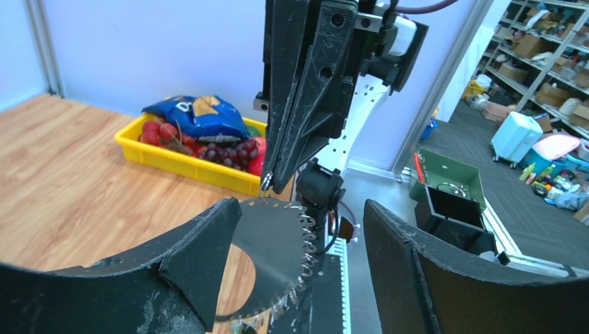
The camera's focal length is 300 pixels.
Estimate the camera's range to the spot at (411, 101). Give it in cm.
roughly 79.5 centimetres

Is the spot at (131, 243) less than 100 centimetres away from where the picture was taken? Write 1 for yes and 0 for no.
1

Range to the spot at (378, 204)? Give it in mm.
roughly 133 millimetres

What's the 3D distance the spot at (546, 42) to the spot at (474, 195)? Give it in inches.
roughly 202.7 inches

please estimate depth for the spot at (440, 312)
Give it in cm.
roughly 6.9 centimetres

